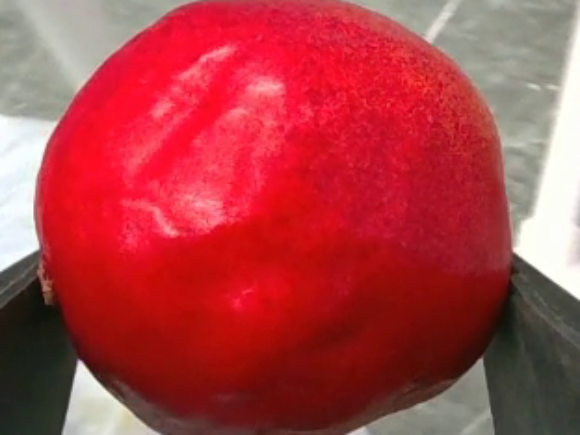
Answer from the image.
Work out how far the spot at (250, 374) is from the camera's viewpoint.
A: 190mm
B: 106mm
B
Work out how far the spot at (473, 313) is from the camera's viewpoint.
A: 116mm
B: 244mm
A
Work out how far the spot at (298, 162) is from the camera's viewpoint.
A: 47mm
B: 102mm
B
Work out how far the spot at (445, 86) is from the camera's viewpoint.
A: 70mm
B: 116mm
B
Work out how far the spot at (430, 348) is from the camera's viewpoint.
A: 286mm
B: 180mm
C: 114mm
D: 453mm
C
